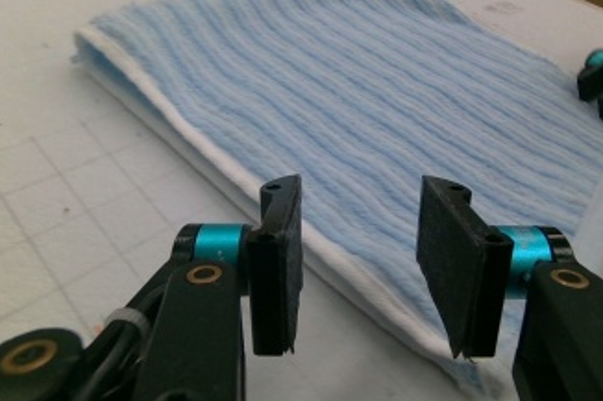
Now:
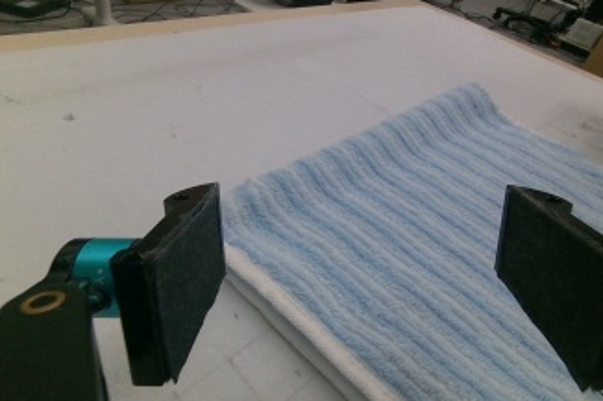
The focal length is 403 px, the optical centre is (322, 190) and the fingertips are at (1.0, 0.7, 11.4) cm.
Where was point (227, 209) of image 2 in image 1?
[122, 24]
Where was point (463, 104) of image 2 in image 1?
out of view
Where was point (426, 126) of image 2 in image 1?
out of view
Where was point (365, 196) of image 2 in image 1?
[244, 34]
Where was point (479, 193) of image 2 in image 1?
[359, 44]
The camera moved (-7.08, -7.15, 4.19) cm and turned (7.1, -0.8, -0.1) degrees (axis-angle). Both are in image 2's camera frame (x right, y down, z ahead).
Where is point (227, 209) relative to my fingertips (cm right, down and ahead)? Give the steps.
In image 1: (122, 24)
Lens distortion: small
Corrected for the turn = (122, 24) rotated by (-7.1, 0.8, 0.1) degrees = (137, 80)
Disparity in y = 80 - 209 = -129 px
Pixels from centre = 80 - 190 = -110 px
Depth = (focal length * move down - pixels from centre * move ahead) / disparity = (403 * (-7.15) - (-110) * 4.19) / (-129) = (-2881.45 - (-460.9)) / (-129) = -2420.55 / (-129) = 18.8 cm
Right of the camera = (x - centre x) * depth / focal length = (227 - 322) * 18.8 / 403 = -4.4 cm
Down from the camera = (y - centre y) * depth / focal length = (209 - 190) * 18.8 / 403 = 0.9 cm
From the fingertips = (right, down, depth) - fingertips = (-4.4, 0.9, 18.8) - (1.0, 0.7, 11.4) = (-5.4, 0.2, 7.4) cm
If I closed now, would that point be between the fingertips? no
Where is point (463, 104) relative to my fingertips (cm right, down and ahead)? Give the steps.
In image 1: out of view, so can't triangulate
Depth by eye ~ 31.7 cm
Right of the camera = (x - centre x) * depth / focal length = (463 - 322) * 31.7 / 403 = 11.1 cm
Down from the camera = (y - centre y) * depth / focal length = (104 - 190) * 31.7 / 403 = -6.8 cm
From the fingertips = (right, down, depth) - fingertips = (11.1, -6.8, 31.7) - (1.0, 0.7, 11.4) = (10.1, -7.5, 20.3) cm
If I closed now, would that point be between the fingertips? no
